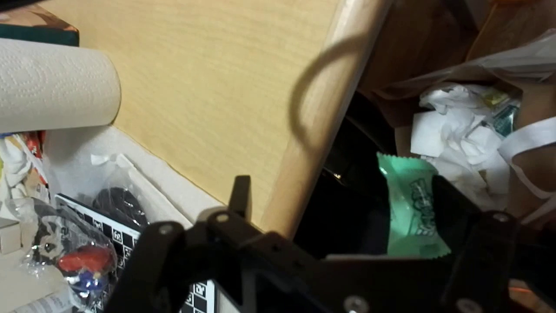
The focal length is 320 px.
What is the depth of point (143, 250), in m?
0.096
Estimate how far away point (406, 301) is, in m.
0.081
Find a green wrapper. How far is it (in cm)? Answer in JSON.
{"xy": [415, 240], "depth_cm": 14.6}
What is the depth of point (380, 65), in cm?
106.5
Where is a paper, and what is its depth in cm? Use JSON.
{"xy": [61, 81], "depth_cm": 37.8}
